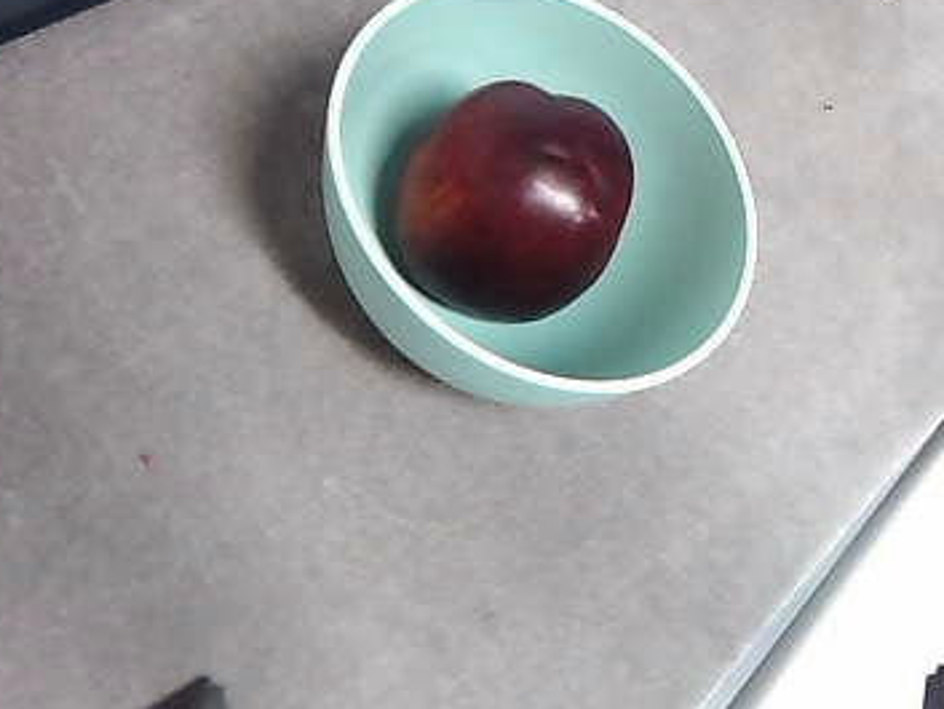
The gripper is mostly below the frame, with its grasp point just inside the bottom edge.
- Camera view: the bowl at pixel (661, 306) left or right of the gripper?
- right
- For alignment with the red apple at pixel (514, 191), would you move the gripper left or right?
- left
- Robot self-check: advance 20 inches in gripper direction; still short of the red apple at pixel (514, 191)?
- no
- The bowl at pixel (661, 306) is how far from the camera?
- 13.4 inches
